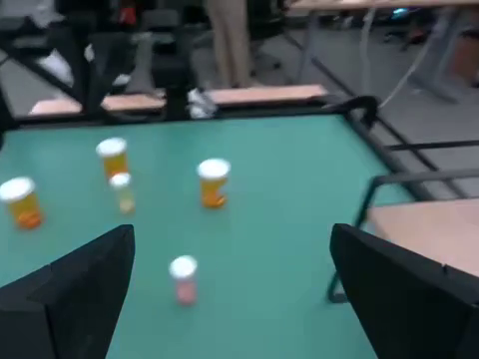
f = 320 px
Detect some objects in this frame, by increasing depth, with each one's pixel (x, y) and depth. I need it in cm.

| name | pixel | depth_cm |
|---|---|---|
| pink vial white cap | [183, 267] | 34.3 |
| small yellow vial | [120, 182] | 46.4 |
| small yellow vial | [213, 174] | 46.5 |
| pink vial white cap | [211, 169] | 47.3 |
| small yellow vial | [113, 152] | 51.9 |
| pink vial white cap | [116, 146] | 52.9 |

